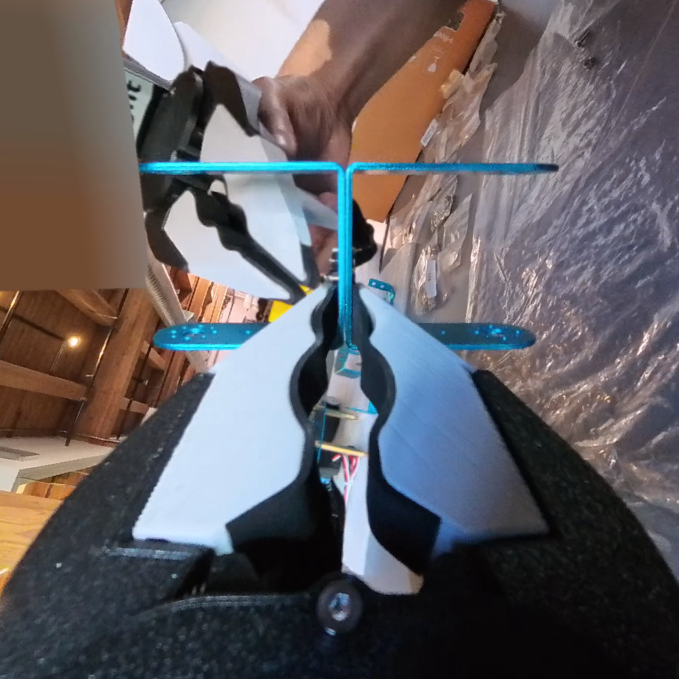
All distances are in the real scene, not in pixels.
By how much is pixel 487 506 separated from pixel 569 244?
0.550ft

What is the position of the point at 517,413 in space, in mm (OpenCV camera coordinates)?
(35, 14, 84)

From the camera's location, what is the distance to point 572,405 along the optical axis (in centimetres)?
16.8

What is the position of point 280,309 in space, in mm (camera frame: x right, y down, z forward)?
(-118, -62, 870)

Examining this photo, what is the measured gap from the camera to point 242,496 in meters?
0.069

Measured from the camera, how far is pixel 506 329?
144 millimetres

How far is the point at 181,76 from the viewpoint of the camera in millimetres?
210

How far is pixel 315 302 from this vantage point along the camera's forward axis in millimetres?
120

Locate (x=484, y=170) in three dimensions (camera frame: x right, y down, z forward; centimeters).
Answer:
(4.4, -5.0, 12.6)

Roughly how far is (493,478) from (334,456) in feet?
1.166

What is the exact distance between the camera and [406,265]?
1.410 feet

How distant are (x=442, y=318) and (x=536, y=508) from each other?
0.253 meters

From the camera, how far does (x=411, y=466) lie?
7.4 centimetres

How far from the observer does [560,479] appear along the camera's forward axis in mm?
71

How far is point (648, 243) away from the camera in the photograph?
0.499ft
